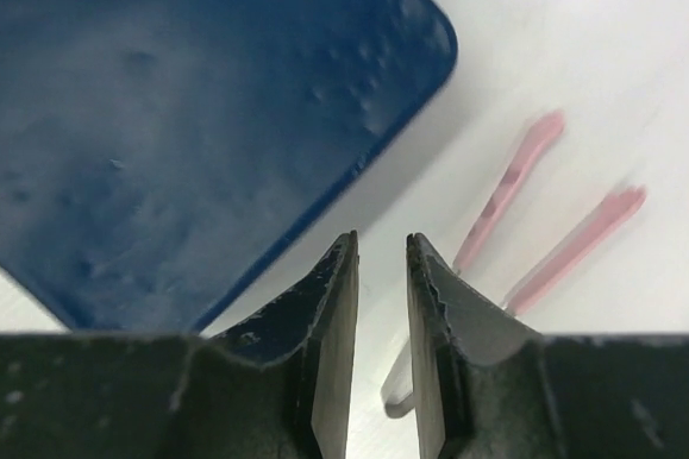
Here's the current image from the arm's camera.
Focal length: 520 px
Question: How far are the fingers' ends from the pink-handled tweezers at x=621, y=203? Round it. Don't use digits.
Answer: eight inches

